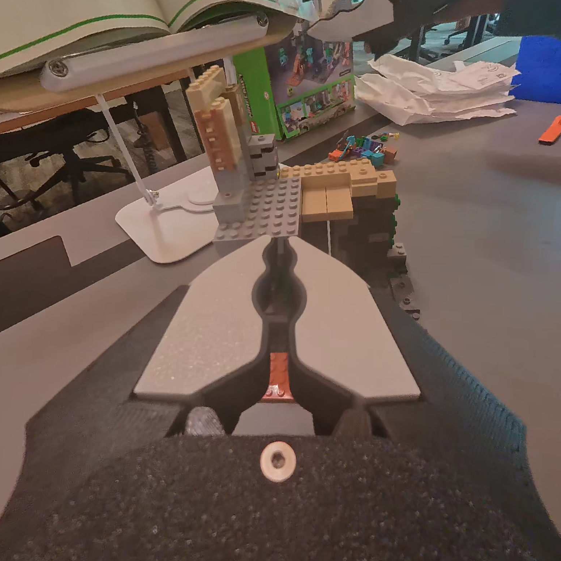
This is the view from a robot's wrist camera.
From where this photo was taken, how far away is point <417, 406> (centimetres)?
approximately 6.4 centimetres
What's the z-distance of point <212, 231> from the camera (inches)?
approximately 13.0 inches
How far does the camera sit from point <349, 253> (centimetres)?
approximately 23.0 centimetres
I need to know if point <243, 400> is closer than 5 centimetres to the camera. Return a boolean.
false
